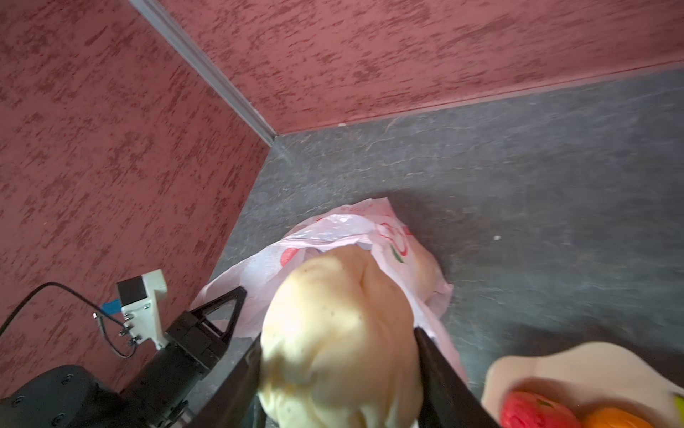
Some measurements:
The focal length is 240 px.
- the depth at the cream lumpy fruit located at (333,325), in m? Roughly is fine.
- 0.08m
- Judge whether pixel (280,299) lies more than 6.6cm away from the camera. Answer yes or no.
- yes
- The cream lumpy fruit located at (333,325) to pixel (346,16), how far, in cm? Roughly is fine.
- 54cm
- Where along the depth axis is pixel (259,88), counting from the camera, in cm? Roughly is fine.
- 70cm
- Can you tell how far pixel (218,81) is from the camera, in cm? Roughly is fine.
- 70cm
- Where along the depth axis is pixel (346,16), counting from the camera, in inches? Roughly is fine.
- 18in
